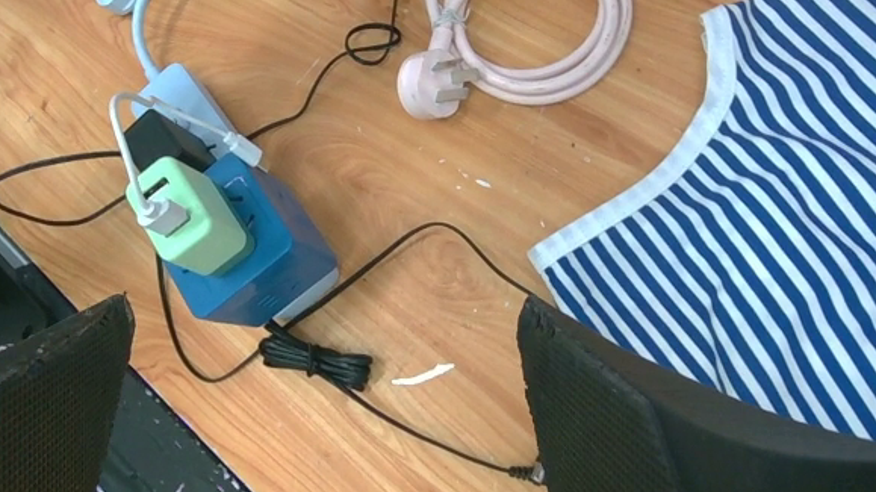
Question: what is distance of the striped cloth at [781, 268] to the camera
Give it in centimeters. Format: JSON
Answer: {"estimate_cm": 28}

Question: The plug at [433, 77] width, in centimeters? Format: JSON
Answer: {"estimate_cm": 3}

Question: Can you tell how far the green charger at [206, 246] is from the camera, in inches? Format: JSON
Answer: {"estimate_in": 10}

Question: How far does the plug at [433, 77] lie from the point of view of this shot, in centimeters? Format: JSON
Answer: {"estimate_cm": 34}

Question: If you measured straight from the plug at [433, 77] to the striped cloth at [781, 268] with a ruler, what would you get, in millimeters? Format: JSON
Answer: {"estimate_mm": 184}

